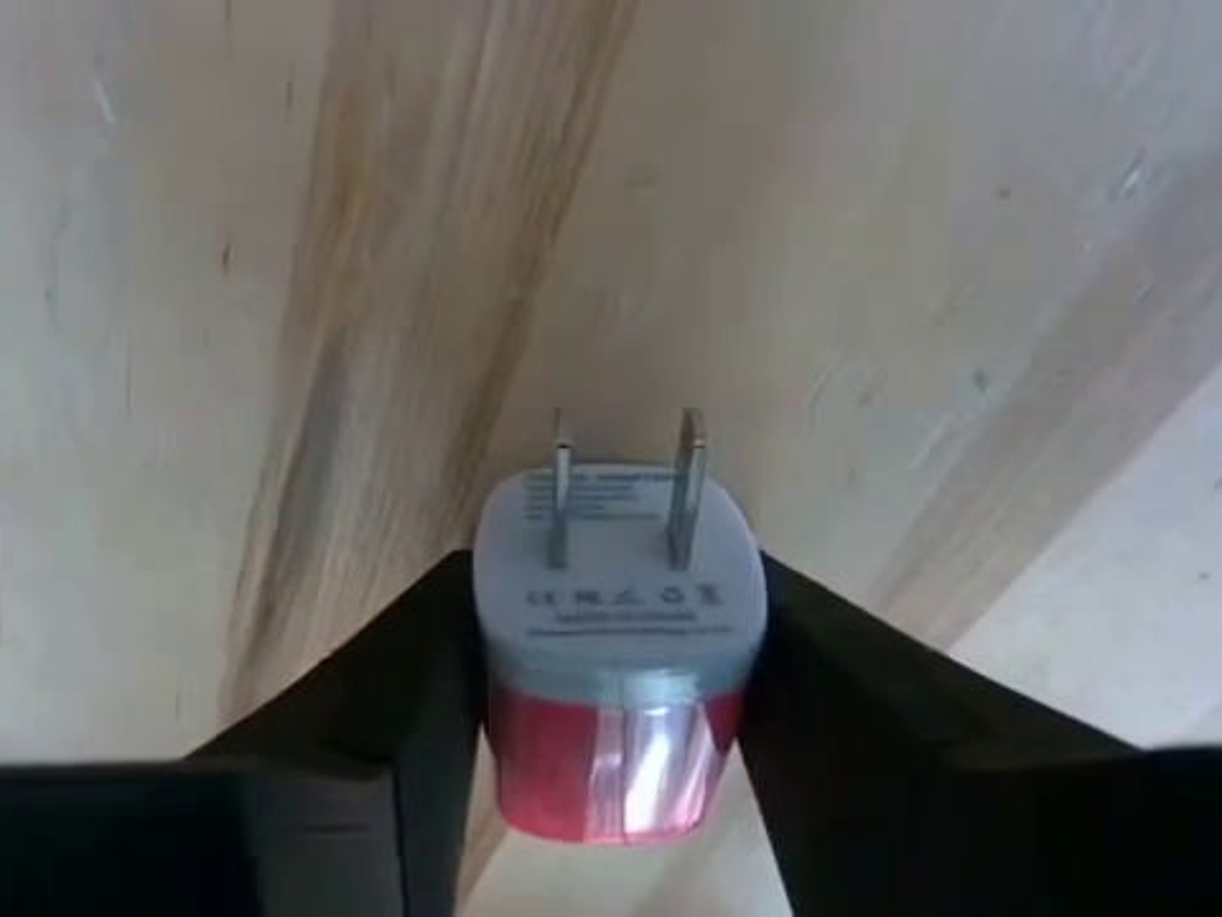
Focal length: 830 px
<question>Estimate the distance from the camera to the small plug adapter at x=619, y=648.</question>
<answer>about 8.2 centimetres</answer>
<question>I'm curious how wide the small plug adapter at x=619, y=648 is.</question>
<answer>about 2.8 centimetres</answer>
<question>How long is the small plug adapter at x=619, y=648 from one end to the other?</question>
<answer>about 4.3 centimetres</answer>
